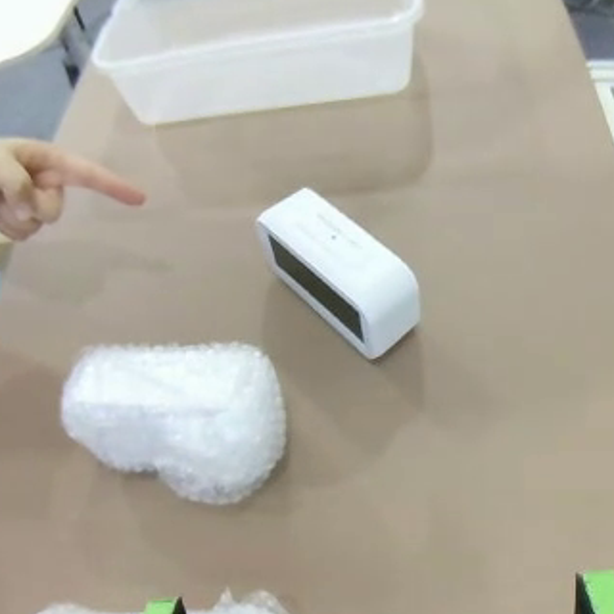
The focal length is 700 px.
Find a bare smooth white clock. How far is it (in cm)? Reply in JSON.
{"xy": [336, 271], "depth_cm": 47.4}
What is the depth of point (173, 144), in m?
0.66
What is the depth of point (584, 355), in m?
0.51
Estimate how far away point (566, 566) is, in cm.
43.9
